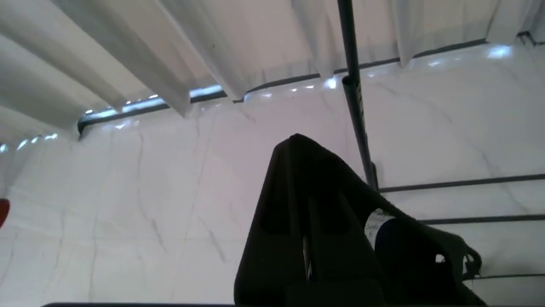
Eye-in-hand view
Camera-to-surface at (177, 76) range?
1.66 m
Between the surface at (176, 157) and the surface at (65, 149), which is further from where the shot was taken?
The surface at (65, 149)
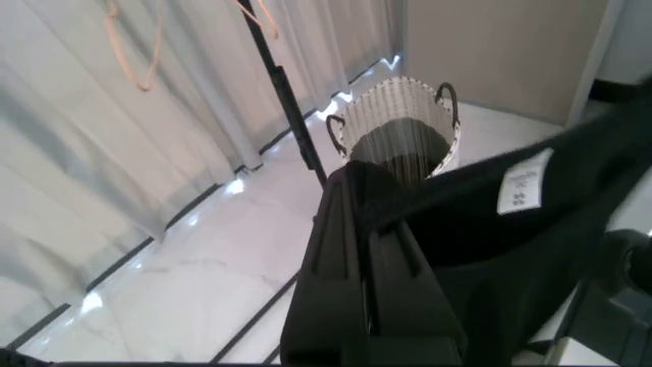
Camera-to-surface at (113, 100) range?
1.21 m
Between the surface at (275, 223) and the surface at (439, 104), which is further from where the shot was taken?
The surface at (275, 223)
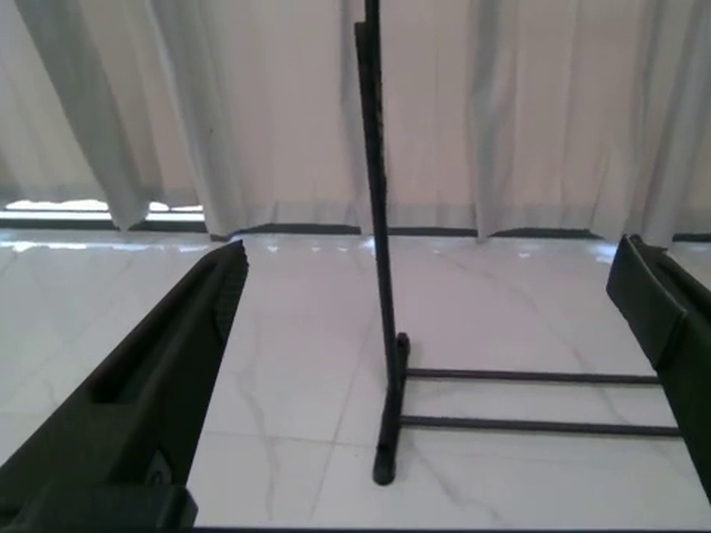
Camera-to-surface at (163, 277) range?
1.56 m
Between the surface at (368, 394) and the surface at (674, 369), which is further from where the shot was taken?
The surface at (368, 394)
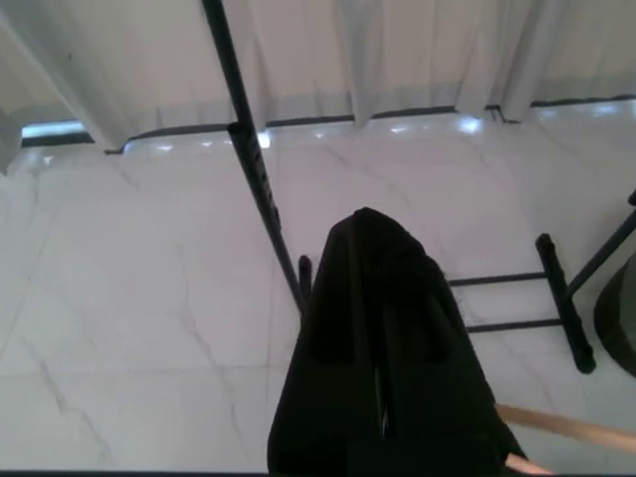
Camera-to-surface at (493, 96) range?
1.51 m
